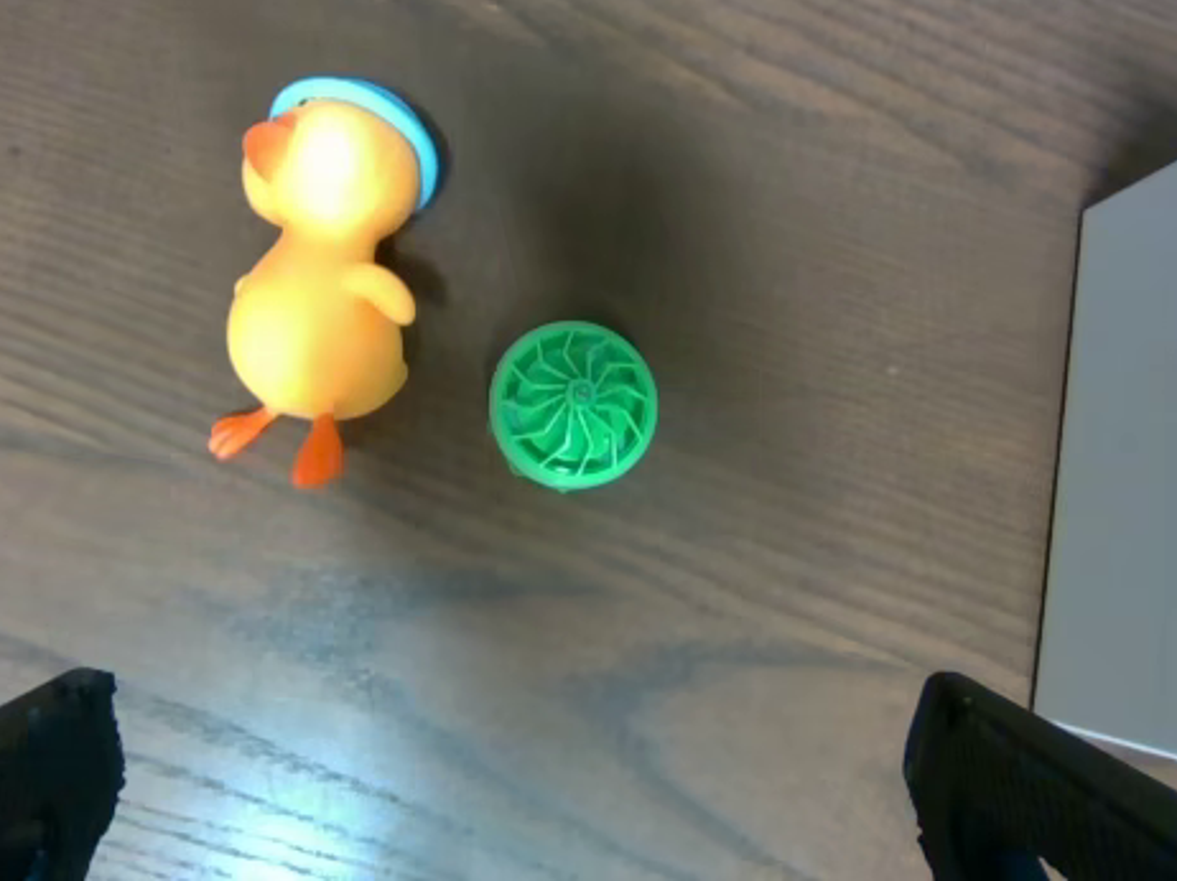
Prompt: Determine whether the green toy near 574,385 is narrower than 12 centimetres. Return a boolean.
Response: True

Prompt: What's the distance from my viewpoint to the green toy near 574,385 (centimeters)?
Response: 24.9 centimetres

